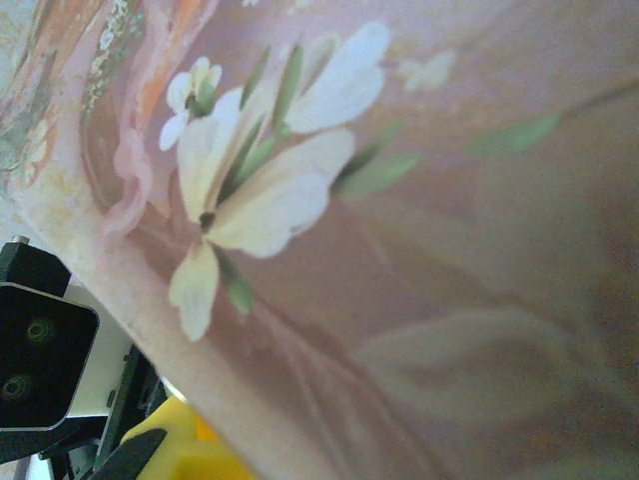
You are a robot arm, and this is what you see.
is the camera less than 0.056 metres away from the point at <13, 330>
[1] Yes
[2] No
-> 2
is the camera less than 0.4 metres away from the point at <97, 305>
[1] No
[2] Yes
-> 2
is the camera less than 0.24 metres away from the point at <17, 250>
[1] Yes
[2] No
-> 1
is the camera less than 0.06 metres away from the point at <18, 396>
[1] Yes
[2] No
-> 2
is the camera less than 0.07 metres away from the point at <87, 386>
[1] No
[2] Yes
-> 1
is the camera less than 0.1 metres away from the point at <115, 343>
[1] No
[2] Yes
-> 1
